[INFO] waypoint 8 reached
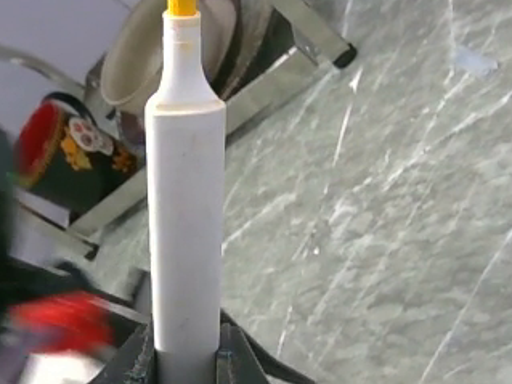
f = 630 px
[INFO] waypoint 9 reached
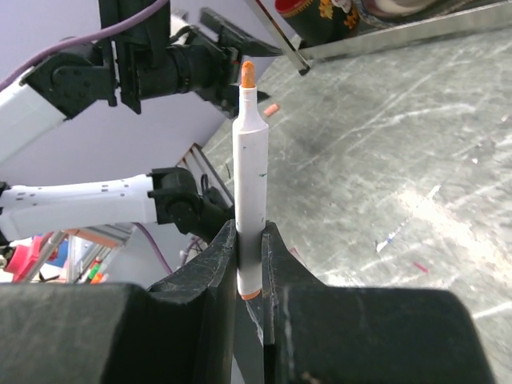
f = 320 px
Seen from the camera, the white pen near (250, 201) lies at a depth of 12.2 cm.
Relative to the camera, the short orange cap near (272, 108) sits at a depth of 63.5 cm.
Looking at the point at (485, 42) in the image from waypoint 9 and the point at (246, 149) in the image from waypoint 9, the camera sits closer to the point at (246, 149) in the image from waypoint 9.
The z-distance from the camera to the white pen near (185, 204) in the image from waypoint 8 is 10.7 cm.
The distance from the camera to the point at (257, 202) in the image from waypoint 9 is 12.3 cm.
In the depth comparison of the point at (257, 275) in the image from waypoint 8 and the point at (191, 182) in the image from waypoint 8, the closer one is the point at (191, 182) in the image from waypoint 8.
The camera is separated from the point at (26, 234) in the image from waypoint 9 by 42.0 cm.
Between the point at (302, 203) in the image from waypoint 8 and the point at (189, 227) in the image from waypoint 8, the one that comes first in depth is the point at (189, 227) in the image from waypoint 8.
